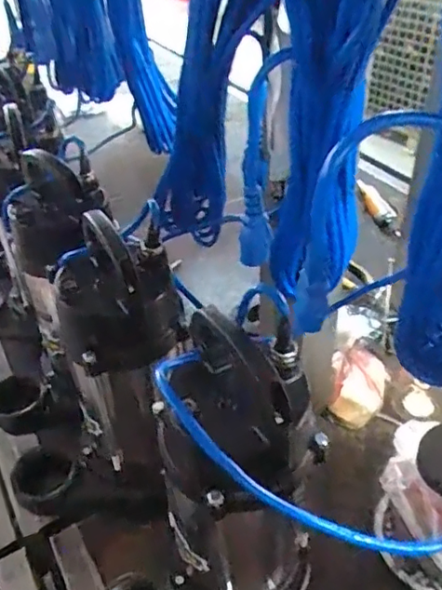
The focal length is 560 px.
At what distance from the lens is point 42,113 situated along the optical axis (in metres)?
0.823

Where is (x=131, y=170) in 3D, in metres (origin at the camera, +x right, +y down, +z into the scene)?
(-0.240, -0.334, 1.485)

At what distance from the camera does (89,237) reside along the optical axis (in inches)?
21.42

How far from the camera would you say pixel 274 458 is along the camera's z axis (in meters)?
0.420

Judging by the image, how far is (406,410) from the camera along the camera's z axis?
0.813 m

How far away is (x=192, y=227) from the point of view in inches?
27.88

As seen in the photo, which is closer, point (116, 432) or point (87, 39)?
point (116, 432)

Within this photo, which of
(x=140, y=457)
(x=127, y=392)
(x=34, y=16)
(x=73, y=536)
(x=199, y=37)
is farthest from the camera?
(x=34, y=16)

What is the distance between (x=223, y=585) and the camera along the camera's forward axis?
0.514 meters

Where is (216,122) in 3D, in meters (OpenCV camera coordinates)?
(-0.005, -0.187, 0.598)

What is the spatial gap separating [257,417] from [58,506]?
35.0 centimetres

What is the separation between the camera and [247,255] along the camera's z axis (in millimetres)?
441

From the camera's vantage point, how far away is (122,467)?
0.636 meters

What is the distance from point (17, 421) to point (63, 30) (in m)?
0.577

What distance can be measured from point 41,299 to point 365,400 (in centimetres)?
46.4

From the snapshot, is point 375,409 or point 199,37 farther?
point 375,409

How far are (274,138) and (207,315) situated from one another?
0.203 m

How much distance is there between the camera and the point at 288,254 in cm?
52.5

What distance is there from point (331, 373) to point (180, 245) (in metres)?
0.450

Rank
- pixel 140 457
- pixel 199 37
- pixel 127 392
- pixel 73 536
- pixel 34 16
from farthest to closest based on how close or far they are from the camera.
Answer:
pixel 34 16 → pixel 73 536 → pixel 140 457 → pixel 127 392 → pixel 199 37

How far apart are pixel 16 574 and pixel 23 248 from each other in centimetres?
38.6

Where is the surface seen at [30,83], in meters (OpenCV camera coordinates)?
(-0.318, -0.353, 0.920)

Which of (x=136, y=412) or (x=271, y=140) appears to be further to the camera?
(x=136, y=412)
